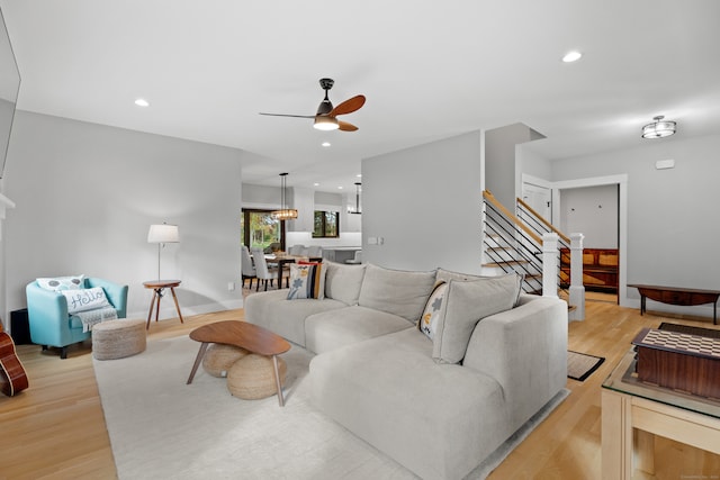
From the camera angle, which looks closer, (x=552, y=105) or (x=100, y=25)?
(x=100, y=25)

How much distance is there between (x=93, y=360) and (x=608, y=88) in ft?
18.4

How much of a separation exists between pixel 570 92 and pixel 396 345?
3105 millimetres

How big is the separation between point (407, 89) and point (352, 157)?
3061mm

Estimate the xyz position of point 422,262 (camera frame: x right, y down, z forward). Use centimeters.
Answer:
(98, 35, 542)

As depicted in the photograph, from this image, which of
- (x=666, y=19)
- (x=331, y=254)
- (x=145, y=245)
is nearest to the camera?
(x=666, y=19)

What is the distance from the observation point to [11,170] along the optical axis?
12.5 ft

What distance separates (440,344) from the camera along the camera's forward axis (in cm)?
201

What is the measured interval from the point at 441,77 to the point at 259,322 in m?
3.20

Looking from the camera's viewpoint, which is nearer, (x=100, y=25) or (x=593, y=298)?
(x=100, y=25)

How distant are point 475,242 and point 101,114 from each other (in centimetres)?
488

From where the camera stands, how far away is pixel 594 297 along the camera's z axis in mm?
6559

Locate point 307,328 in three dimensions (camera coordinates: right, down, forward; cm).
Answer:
(-50, 84, 326)

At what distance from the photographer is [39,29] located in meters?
2.40

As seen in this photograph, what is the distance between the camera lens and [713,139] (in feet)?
16.2

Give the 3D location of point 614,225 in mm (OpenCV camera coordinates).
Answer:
(5321, -305, 7188)

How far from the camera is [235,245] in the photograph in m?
5.57

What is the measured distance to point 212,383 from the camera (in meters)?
2.73

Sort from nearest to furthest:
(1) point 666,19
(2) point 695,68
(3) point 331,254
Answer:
(1) point 666,19, (2) point 695,68, (3) point 331,254

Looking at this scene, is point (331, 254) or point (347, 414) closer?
point (347, 414)

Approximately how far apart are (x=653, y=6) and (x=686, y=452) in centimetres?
260

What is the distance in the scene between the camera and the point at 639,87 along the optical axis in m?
3.34

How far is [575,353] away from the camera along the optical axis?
3422 millimetres
